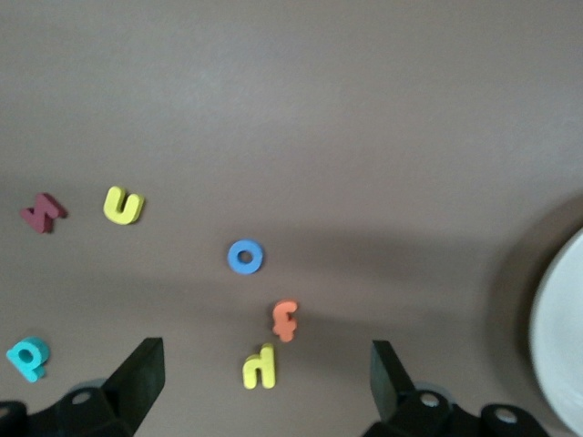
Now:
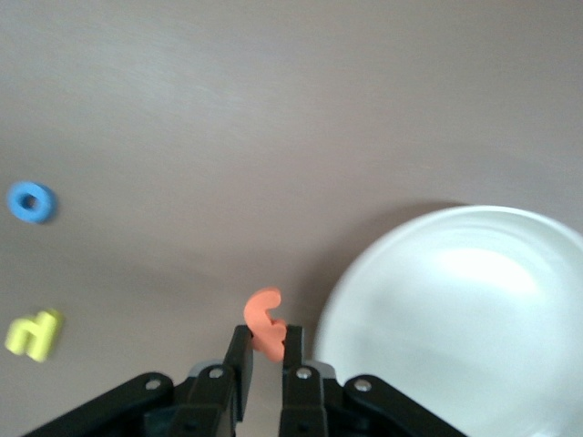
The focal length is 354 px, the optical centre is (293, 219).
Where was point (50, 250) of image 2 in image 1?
[264, 295]
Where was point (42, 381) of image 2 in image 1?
[273, 406]
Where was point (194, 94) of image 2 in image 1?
[372, 134]
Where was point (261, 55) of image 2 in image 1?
[429, 87]
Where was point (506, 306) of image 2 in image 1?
out of view
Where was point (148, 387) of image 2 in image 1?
on the gripper
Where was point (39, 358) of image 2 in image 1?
[272, 388]
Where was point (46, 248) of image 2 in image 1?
[261, 294]
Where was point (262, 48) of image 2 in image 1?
[429, 81]
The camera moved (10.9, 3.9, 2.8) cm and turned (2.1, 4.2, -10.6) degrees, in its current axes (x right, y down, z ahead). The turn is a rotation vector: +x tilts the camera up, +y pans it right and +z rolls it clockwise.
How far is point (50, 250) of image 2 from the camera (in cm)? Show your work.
In image 1: (264, 295)
Lens distortion: small
Without the rotation = (264, 295) rotated by (-2.1, -4.2, 10.6) degrees = (222, 300)
Parallax in x = 222 - 50 = 172 px
Pixels from centre = 222 - 293 = -71 px
Depth = (focal length × move right - pixels from centre × move ahead) / parallax = (354 × 10.9 - (-71) × 2.8) / 172 = (3858.6 - (-198.8)) / 172 = 4057.4 / 172 = 23.6 cm
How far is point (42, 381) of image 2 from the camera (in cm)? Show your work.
In image 1: (273, 406)
Lens distortion: small
Without the rotation = (273, 406) rotated by (-2.1, -4.2, 10.6) degrees = (210, 415)
Parallax in x = 210 - 42 = 168 px
Pixels from centre = 210 - 293 = -83 px
Depth = (focal length × move right - pixels from centre × move ahead) / parallax = (354 × 10.9 - (-83) × 2.8) / 168 = (3858.6 - (-232.4)) / 168 = 4091 / 168 = 24.4 cm
